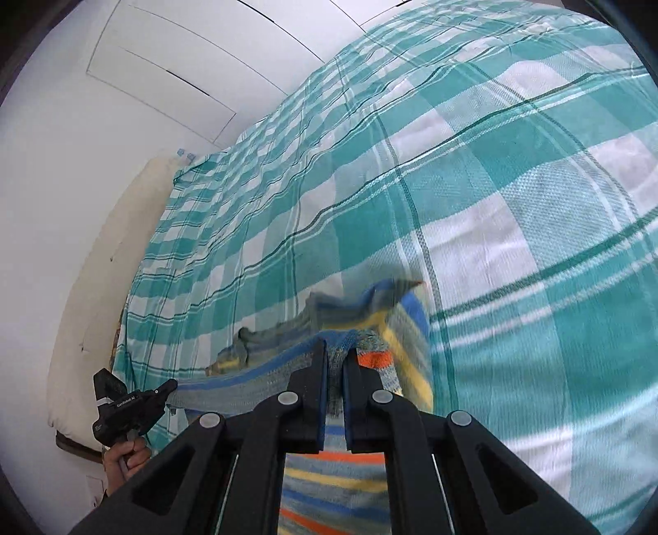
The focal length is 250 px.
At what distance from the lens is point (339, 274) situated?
0.811 ft

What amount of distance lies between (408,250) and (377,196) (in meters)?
0.083

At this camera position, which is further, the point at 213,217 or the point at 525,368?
the point at 213,217

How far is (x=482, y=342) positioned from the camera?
0.132 m

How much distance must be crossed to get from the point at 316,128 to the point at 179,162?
1401 millimetres

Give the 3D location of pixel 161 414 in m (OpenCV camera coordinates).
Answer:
(-0.277, 0.213, 0.298)

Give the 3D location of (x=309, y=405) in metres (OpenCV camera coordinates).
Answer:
(-0.008, 0.042, 0.079)

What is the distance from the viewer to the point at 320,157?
39.6 cm

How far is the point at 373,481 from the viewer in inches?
5.41

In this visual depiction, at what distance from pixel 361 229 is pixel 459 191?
4.12 inches

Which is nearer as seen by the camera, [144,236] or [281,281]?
[281,281]

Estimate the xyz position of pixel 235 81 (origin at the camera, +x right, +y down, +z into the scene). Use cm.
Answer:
(-74.5, -153.4, 136.9)

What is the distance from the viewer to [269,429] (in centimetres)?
6.2

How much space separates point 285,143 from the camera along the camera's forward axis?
63.9cm

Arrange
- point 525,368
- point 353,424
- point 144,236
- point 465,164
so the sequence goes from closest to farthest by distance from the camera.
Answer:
point 353,424, point 525,368, point 465,164, point 144,236

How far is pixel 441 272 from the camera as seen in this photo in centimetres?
16.8

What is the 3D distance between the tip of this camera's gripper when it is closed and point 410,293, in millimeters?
78

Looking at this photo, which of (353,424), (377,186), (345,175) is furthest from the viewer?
(345,175)

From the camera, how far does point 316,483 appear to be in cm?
16.5

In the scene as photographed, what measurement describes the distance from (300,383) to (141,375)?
0.788 meters

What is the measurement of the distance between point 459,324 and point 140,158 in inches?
85.19

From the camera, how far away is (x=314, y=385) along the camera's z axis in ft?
0.291

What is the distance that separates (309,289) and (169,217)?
3.562ft

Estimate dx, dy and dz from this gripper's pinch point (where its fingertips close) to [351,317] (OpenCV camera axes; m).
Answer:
(0.015, -0.007, 0.085)

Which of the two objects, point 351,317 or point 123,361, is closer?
point 351,317

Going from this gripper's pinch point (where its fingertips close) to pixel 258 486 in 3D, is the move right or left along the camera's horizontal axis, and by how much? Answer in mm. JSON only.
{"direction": "left", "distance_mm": 18}

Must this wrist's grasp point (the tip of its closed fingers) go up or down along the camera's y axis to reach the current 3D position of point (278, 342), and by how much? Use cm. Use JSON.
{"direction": "down", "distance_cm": 3.3}
